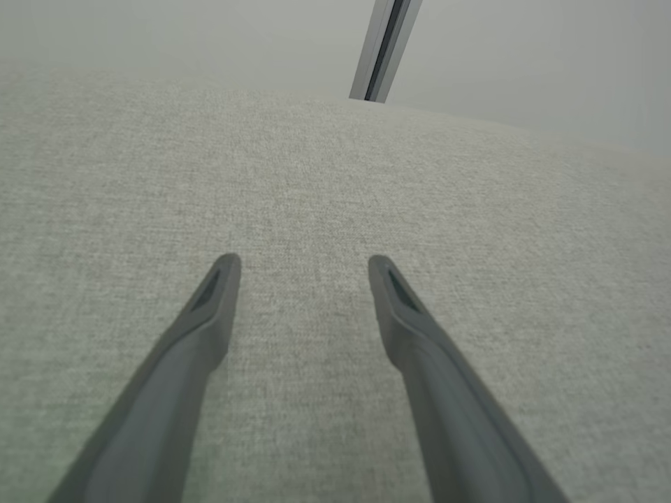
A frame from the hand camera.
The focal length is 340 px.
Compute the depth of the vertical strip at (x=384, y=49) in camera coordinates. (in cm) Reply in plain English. The vertical strip at (x=384, y=49) sits 56.7 centimetres from the camera.
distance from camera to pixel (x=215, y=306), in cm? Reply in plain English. Pixel (x=215, y=306) has a depth from the camera of 8.3 centimetres.
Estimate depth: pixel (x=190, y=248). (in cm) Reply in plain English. From the viewpoint of this photo, pixel (x=190, y=248) is 12.3 centimetres away.
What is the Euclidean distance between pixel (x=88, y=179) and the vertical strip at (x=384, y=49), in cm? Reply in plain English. From pixel (x=88, y=179) to the vertical strip at (x=384, y=49) it is 56.4 centimetres.
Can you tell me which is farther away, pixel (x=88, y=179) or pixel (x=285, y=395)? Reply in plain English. Comparing pixel (x=285, y=395) and pixel (x=88, y=179), the more distant object is pixel (x=88, y=179).
